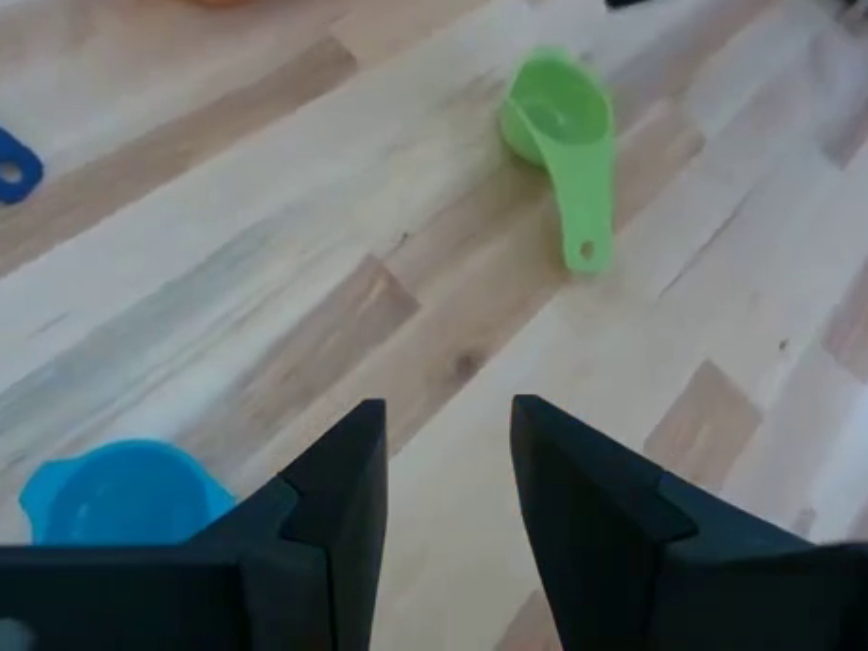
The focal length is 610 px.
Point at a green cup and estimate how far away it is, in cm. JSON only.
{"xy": [557, 112], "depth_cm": 38.9}
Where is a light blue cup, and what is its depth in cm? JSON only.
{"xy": [133, 493], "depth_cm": 23.4}
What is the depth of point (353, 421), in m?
0.094
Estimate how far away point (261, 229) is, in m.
0.311
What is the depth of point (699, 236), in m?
0.404
